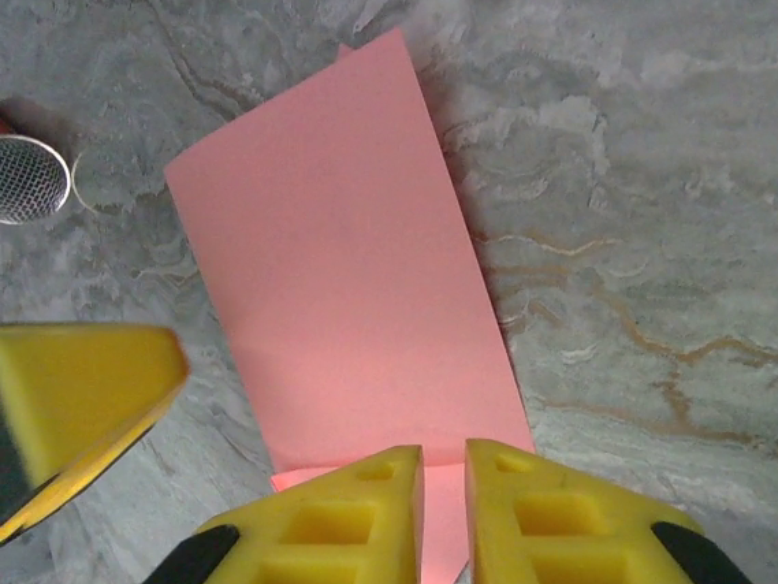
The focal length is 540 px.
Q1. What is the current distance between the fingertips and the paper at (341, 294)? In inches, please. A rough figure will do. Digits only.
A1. 3

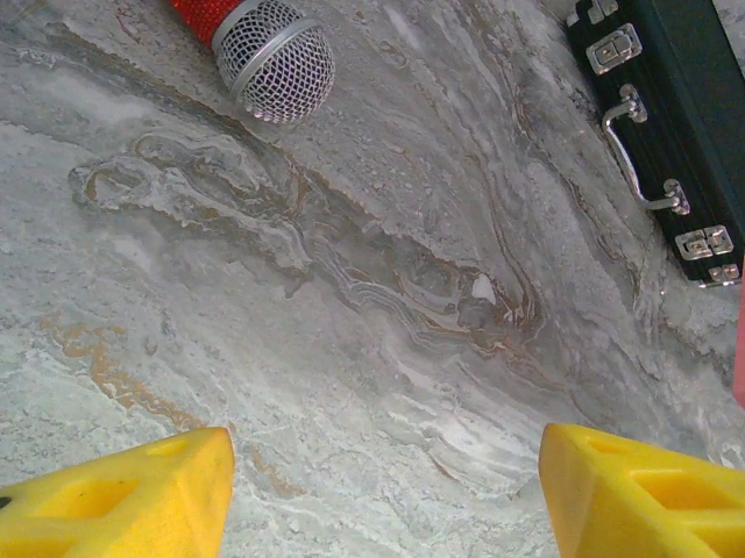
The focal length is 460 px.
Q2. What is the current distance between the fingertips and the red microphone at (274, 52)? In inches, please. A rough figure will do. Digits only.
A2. 6

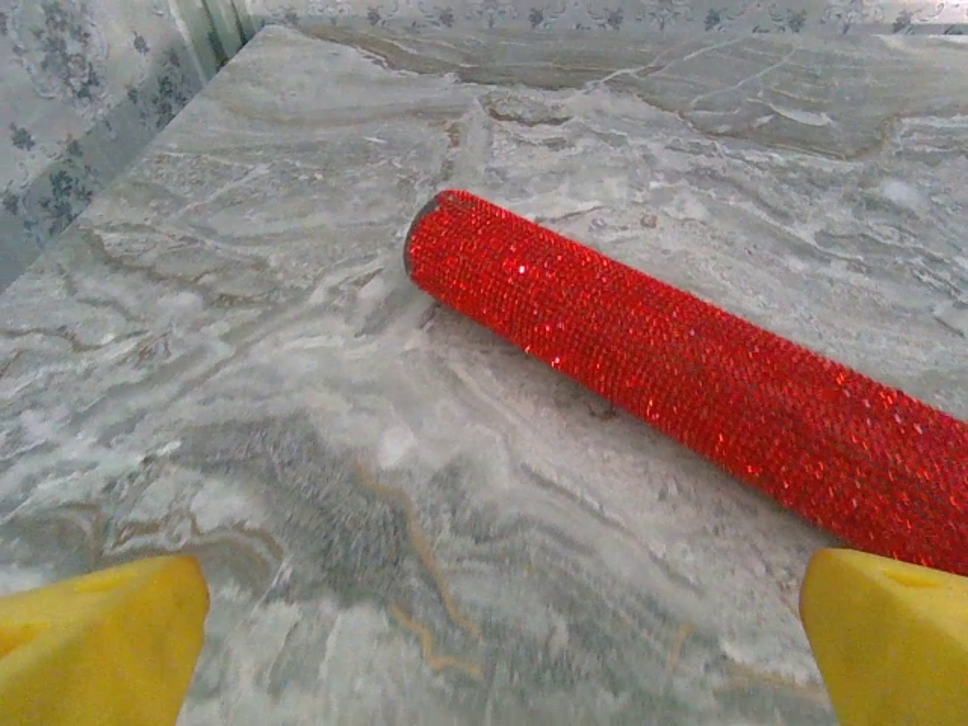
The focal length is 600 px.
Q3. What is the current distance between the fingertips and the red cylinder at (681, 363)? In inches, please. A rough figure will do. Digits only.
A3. 3

